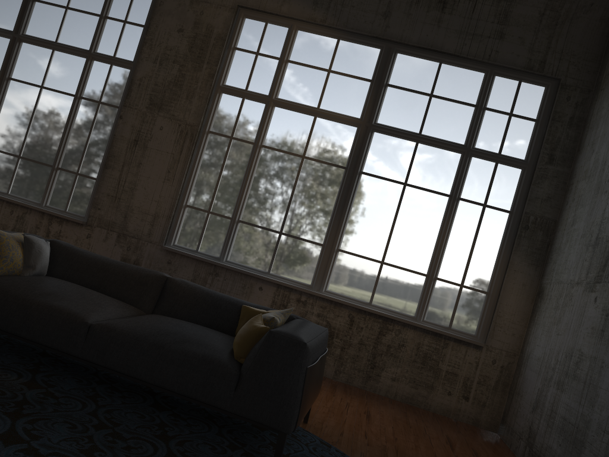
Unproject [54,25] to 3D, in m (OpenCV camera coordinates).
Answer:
(-3.55, -3.13, 7.49)

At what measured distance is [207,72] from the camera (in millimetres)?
7059

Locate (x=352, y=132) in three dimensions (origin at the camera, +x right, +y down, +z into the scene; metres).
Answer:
(0.62, -1.46, 6.82)

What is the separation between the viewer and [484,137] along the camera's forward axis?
660cm

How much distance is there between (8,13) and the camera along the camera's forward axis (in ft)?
24.9

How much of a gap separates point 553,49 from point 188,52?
4.68 m

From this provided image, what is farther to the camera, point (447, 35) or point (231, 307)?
point (447, 35)

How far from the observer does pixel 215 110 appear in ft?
23.2

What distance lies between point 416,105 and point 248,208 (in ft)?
8.32

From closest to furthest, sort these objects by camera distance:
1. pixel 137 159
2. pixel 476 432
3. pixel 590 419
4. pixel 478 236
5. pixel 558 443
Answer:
pixel 590 419, pixel 558 443, pixel 476 432, pixel 478 236, pixel 137 159

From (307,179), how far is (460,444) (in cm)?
359

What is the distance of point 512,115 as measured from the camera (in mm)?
6564

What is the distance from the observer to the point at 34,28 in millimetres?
7528

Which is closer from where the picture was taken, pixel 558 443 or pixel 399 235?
pixel 558 443

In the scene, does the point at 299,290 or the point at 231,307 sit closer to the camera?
the point at 231,307

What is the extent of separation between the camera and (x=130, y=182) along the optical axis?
23.2 ft

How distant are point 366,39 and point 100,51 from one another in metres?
3.69

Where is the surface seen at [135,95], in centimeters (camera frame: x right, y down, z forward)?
(-229, -204, 717)

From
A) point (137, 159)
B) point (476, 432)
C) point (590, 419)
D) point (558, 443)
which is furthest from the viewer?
point (137, 159)

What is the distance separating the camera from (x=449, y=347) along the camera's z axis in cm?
639

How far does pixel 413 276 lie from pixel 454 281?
0.51 meters

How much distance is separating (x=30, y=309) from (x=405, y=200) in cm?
453

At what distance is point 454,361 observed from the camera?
6.37 m
